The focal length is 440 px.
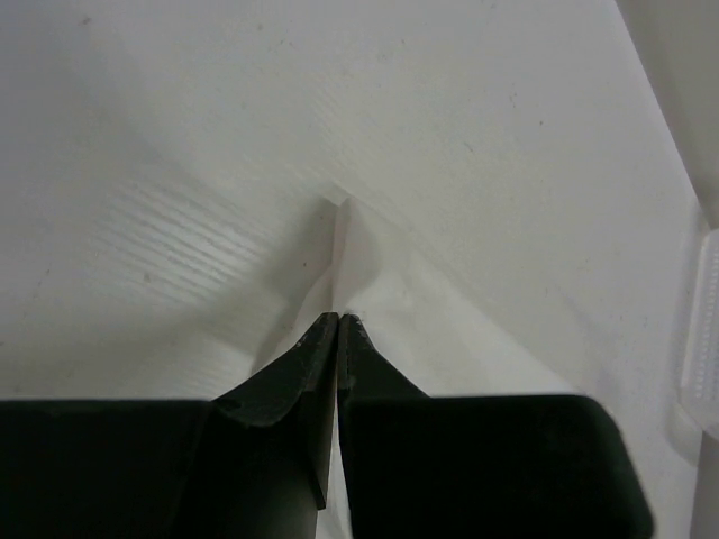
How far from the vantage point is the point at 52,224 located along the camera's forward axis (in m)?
0.138

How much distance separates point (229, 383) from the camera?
0.581 ft

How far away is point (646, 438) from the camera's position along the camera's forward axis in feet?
1.655

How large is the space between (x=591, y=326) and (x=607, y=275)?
0.188 feet

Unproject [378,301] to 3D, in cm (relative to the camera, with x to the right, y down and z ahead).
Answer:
(1.4, 1.3, 22.1)

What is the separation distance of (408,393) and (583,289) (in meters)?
0.362

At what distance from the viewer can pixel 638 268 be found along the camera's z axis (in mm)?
473

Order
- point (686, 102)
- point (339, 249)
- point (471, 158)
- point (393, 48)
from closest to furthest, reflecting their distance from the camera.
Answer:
point (339, 249)
point (393, 48)
point (471, 158)
point (686, 102)

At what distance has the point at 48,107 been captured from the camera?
0.137 meters

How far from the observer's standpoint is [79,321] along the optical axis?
14.3cm

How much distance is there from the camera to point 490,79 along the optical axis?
28.8 centimetres

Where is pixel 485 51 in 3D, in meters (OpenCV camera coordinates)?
(0.088, -0.147, 0.285)

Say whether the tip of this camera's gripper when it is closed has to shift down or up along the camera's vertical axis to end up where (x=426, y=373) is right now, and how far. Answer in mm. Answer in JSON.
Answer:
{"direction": "down", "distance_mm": 38}

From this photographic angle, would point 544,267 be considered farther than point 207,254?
Yes

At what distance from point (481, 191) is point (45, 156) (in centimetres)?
23.4

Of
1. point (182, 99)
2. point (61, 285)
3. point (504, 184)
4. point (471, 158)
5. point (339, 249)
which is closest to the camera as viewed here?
point (61, 285)

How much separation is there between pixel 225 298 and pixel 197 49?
0.096m

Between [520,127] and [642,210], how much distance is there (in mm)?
259

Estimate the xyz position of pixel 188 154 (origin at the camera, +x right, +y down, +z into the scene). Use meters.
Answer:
(-0.061, -0.046, 0.164)

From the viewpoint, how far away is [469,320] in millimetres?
275

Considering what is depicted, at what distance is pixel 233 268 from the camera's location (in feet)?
0.581

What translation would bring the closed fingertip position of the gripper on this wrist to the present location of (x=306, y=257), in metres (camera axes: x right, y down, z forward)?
(-0.016, -0.025, 0.050)

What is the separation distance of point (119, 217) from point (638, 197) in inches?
20.13

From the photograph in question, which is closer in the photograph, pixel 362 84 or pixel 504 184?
pixel 362 84

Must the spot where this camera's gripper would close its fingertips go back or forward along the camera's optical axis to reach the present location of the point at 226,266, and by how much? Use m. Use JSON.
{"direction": "forward", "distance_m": 0.025}

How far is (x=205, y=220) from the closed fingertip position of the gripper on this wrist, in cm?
6.7

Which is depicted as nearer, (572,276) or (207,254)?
(207,254)
